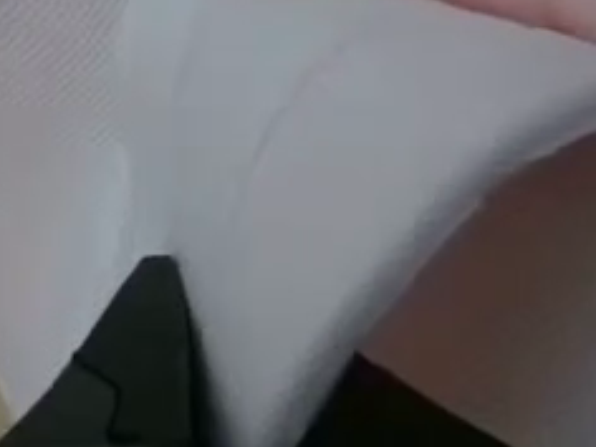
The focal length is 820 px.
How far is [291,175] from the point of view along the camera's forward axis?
0.087m

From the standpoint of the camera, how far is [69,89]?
0.152m

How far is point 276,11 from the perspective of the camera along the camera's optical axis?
0.109 metres

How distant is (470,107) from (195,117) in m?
0.045

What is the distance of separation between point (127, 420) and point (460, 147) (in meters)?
0.037

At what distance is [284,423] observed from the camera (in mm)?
73

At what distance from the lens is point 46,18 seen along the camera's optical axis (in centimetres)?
15.1

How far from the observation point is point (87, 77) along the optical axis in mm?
150

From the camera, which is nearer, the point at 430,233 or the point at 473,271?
the point at 430,233

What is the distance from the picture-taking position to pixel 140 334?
8.2 cm

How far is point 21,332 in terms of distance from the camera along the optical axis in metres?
0.158

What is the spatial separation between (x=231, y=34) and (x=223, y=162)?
0.023 meters

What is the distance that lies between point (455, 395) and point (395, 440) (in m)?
0.072

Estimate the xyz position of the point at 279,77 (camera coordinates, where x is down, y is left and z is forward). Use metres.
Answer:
(-0.017, 0.002, 0.098)

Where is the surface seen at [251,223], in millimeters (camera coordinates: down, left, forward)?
(0, 5, 89)

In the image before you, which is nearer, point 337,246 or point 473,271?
point 337,246

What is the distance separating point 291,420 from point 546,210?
73mm

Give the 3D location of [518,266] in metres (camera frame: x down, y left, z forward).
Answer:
(0.006, -0.032, 0.132)

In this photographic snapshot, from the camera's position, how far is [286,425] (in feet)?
0.239

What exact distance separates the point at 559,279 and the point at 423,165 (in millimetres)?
63

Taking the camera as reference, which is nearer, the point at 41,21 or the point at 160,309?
the point at 160,309
